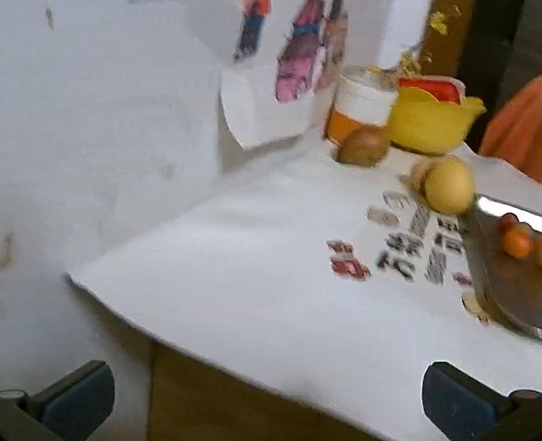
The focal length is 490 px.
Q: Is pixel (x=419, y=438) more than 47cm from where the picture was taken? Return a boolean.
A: false
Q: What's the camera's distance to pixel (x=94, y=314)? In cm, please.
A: It's about 31.1cm away.
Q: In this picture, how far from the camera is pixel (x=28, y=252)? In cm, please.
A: It's about 24.1cm away.
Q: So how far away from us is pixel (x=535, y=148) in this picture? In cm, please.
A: It's about 100.2cm away.
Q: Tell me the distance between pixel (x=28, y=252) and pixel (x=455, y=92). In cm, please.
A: Just about 63.7cm.
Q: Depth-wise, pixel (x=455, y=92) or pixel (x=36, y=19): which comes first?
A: Closer: pixel (x=36, y=19)
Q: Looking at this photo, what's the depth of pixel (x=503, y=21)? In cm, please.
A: Pixel (x=503, y=21) sits about 93.2cm away.
